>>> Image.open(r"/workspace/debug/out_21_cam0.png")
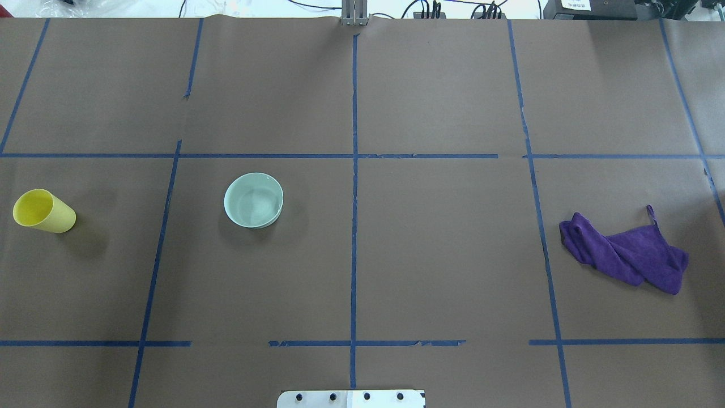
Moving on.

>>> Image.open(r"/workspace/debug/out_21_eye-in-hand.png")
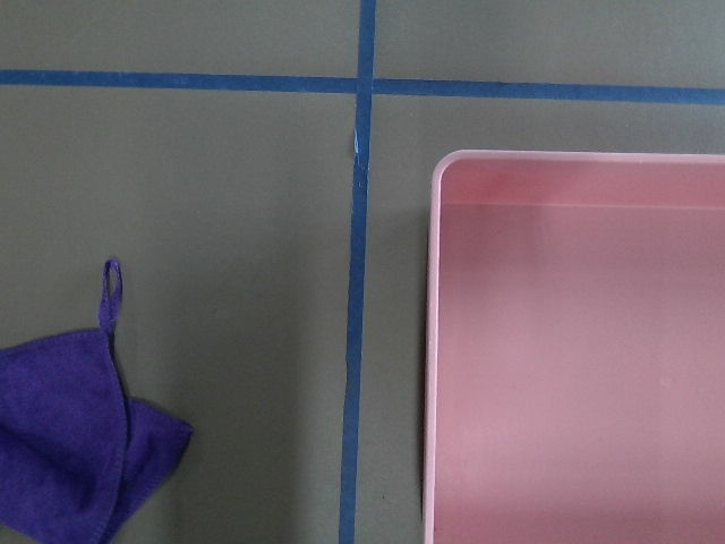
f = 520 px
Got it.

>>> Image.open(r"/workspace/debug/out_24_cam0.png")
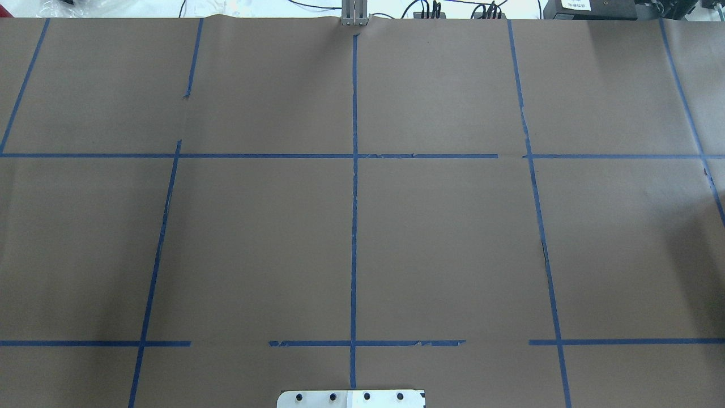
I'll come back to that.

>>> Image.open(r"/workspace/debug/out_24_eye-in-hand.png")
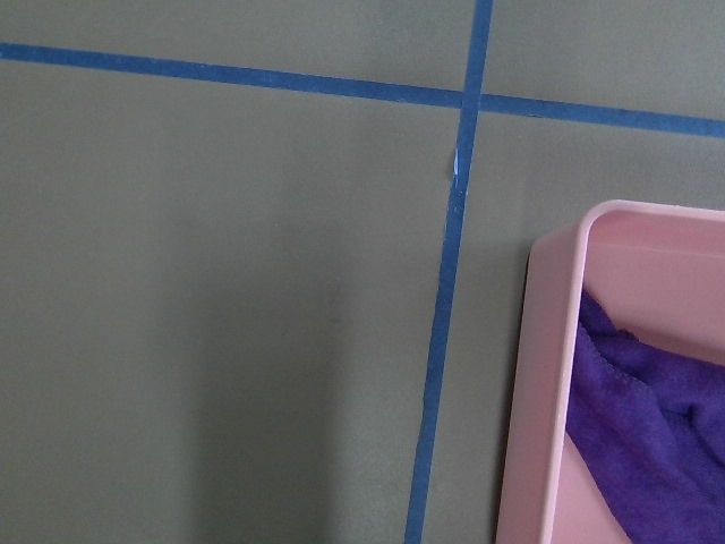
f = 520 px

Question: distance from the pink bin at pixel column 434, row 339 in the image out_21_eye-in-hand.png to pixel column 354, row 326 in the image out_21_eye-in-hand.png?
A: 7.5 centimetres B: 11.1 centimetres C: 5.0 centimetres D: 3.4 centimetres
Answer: B

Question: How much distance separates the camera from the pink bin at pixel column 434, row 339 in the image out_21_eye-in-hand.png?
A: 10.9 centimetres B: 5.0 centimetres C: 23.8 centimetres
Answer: C

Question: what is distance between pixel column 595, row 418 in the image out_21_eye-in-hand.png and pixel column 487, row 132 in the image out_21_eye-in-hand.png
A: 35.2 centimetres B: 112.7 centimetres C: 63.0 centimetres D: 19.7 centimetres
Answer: D

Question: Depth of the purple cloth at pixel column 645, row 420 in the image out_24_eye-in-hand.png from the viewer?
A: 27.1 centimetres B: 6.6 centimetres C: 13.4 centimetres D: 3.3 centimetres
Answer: A

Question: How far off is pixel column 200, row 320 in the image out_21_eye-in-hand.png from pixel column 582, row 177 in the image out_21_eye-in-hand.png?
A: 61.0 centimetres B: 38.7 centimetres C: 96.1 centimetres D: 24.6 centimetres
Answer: D

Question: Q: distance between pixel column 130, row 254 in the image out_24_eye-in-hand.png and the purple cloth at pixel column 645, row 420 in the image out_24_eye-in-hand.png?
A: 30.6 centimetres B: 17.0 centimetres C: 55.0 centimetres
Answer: A

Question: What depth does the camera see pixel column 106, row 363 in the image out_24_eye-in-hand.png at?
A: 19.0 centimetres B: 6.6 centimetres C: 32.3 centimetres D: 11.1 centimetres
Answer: C

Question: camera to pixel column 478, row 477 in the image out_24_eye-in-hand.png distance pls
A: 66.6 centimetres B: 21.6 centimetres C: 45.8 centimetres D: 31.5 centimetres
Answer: D

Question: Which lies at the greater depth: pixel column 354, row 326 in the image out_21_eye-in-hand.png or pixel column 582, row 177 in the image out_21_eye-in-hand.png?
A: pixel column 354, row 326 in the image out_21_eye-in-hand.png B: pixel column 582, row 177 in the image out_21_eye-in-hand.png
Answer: A

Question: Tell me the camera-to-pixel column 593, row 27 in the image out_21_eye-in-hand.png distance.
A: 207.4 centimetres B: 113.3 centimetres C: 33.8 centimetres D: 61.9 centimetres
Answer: C

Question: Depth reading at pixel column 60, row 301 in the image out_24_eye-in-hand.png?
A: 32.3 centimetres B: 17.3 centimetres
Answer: A

